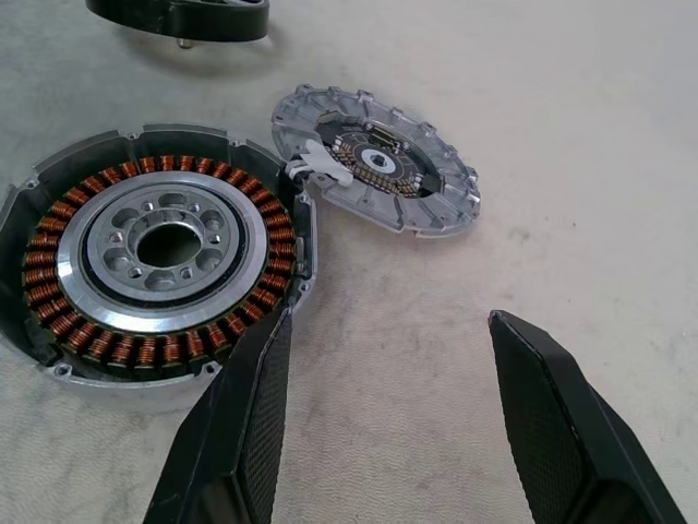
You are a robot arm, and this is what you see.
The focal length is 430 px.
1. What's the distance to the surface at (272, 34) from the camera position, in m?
0.244 m
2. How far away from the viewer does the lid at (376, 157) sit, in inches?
6.9 in
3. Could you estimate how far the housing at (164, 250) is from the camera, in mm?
136 mm
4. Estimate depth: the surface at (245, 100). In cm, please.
20.2 cm
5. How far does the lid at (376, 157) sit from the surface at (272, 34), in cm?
12.3 cm
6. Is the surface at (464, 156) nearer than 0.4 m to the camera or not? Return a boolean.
true
